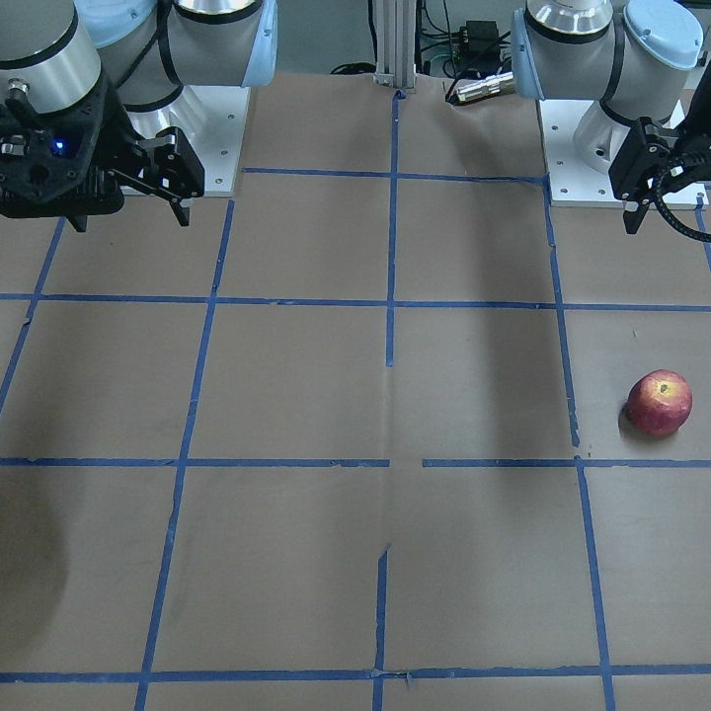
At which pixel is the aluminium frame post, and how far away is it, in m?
(395, 20), 1.088 m
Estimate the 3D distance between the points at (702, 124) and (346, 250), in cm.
63.8
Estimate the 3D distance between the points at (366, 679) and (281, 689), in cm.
8.9
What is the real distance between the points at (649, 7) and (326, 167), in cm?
52.2
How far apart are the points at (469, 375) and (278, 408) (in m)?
0.25
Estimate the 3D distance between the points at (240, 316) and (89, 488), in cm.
28.6
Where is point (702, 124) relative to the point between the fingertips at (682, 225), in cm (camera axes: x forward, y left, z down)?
-11.0, 2.5, -4.7
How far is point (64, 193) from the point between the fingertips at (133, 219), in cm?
18.0
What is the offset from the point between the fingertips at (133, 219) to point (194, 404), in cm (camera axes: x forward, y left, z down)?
25.2, 3.6, 18.6
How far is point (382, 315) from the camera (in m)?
0.96
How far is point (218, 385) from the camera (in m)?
0.90
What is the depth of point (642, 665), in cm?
74.9
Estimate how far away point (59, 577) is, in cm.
76.9
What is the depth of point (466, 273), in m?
1.00
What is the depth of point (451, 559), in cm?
79.7
